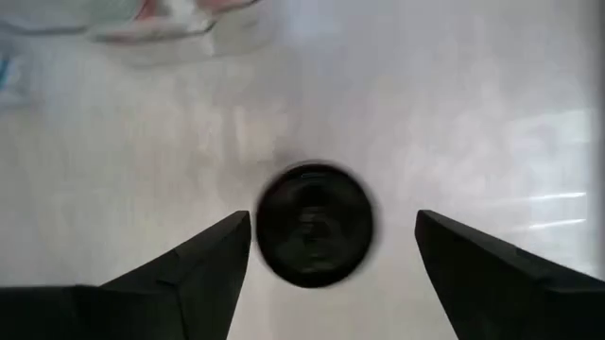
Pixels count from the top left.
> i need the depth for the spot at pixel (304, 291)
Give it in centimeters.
29.8 centimeters
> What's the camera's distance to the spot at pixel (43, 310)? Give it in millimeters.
36 millimeters
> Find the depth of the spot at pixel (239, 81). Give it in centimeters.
28.1 centimeters
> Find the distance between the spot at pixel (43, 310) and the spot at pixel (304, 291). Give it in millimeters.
283 millimeters
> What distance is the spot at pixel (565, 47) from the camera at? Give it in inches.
11.8 inches
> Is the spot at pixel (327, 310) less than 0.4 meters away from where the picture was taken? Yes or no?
yes
